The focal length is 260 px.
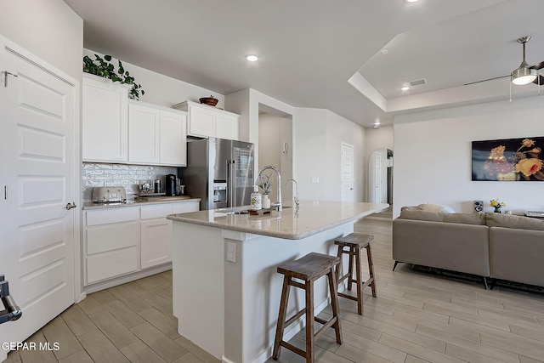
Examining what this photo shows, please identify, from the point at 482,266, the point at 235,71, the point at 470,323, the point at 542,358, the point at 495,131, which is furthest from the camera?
the point at 495,131

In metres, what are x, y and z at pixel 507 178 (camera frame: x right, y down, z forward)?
(4.47, -0.05, 4.94)

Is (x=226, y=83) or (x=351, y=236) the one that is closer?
(x=351, y=236)

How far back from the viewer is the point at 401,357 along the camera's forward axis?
1.75 m

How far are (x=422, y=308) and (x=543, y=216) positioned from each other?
12.2ft

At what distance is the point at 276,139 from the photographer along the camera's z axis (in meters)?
6.00

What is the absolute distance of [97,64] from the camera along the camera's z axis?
10.4 feet

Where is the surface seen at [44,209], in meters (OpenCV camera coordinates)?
(-1.85, 0.23, 2.11)

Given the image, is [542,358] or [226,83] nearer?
[542,358]

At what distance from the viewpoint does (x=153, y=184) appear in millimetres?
3760

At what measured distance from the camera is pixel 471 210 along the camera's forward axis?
17.1 feet

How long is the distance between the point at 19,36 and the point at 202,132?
7.39ft

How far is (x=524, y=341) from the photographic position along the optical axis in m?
1.94

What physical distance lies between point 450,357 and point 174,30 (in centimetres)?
367

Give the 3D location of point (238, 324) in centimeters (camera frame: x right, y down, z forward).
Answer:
(-20, 86, 157)

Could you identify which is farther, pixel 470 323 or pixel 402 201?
pixel 402 201

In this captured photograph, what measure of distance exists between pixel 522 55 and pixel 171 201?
525 cm

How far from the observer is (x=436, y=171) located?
561cm

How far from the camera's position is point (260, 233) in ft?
4.66

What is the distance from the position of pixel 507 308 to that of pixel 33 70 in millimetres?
4546

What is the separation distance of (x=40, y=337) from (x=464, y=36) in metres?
5.25

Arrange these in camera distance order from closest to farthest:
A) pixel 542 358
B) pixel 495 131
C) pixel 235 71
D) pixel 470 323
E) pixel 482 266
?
pixel 542 358 → pixel 470 323 → pixel 482 266 → pixel 235 71 → pixel 495 131

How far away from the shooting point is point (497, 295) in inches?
107
